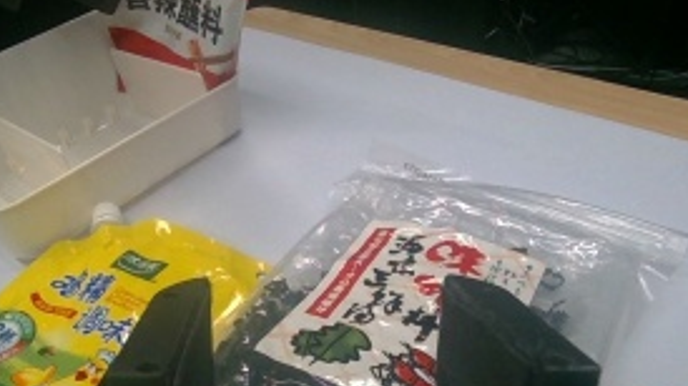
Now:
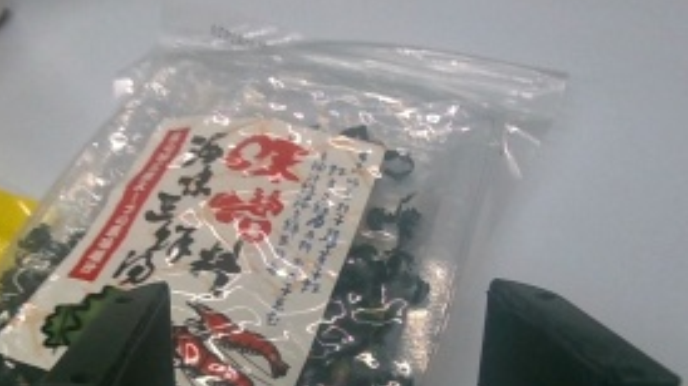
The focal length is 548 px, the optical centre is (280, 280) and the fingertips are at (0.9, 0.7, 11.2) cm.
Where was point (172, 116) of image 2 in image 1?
[379, 219]
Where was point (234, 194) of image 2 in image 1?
[432, 277]
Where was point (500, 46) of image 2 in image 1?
[635, 208]
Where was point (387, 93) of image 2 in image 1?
[546, 227]
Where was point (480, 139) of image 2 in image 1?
[620, 269]
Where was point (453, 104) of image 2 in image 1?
[598, 242]
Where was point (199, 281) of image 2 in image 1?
[409, 330]
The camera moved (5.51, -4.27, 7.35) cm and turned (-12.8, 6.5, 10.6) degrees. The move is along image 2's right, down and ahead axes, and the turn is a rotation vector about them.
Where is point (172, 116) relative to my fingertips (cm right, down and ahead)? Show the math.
In image 1: (379, 219)
Lens distortion: small
Corrected for the turn = (379, 219) rotated by (12.8, -6.5, -10.6) degrees = (295, 79)
Parallax in x = 295 - 172 = 123 px
Pixels from centre = 295 - 280 = 15 px
Depth = (focal length * move right - pixels from centre * move ahead) / parallax = (548 * 5.51 - 15 * 7.35) / 123 = (3019.48 - 110.25) / 123 = 2909.23 / 123 = 23.7 cm
Right of the camera = (x - centre x) * depth / focal length = (172 - 280) * 23.7 / 548 = -4.7 cm
Down from the camera = (y - centre y) * depth / focal length = (116 - 280) * 23.7 / 548 = -7.1 cm
Offset = (right, down, depth) - fingertips = (-4.7, -7.1, 23.7) - (0.9, 0.7, 11.2) = (-5.6, -7.8, 12.5) cm
Is that point where the fingertips would close? no
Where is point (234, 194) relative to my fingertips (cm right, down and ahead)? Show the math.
In image 1: (432, 277)
Lens distortion: small
Corrected for the turn = (432, 277) rotated by (12.8, -6.5, -10.6) degrees = (356, 132)
Parallax in x = 356 - 234 = 122 px
Pixels from centre = 356 - 280 = 76 px
Depth = (focal length * move right - pixels from centre * move ahead) / parallax = (548 * 5.51 - 76 * 7.35) / 122 = (3019.48 - 558.6) / 122 = 2460.88 / 122 = 20.2 cm
Right of the camera = (x - centre x) * depth / focal length = (234 - 280) * 20.2 / 548 = -1.7 cm
Down from the camera = (y - centre y) * depth / focal length = (194 - 280) * 20.2 / 548 = -3.2 cm
Offset = (right, down, depth) - fingertips = (-1.7, -3.2, 20.2) - (0.9, 0.7, 11.2) = (-2.6, -3.9, 9.0) cm
Is that point where the fingertips would close? no
